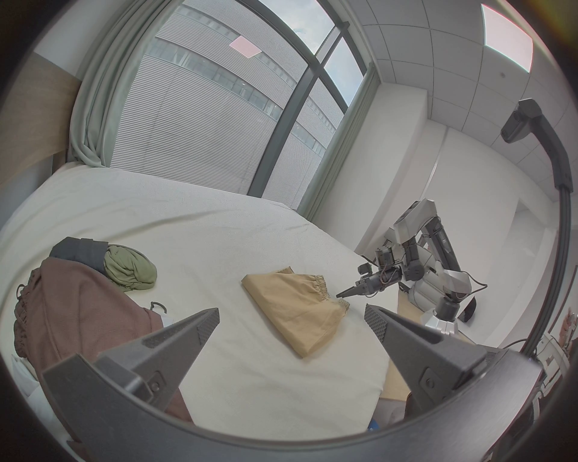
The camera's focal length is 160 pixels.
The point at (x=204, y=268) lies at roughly 386 mm from the camera.
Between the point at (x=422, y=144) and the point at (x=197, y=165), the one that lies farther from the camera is the point at (x=422, y=144).
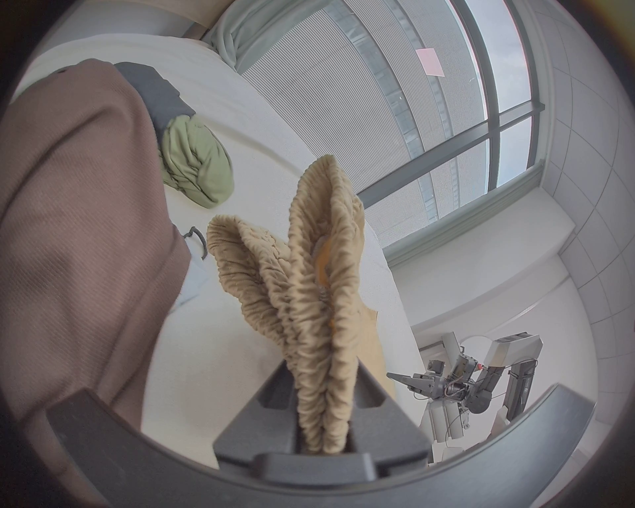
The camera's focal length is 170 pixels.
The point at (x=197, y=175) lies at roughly 159 mm from the camera.
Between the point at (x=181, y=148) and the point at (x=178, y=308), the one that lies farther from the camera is the point at (x=181, y=148).
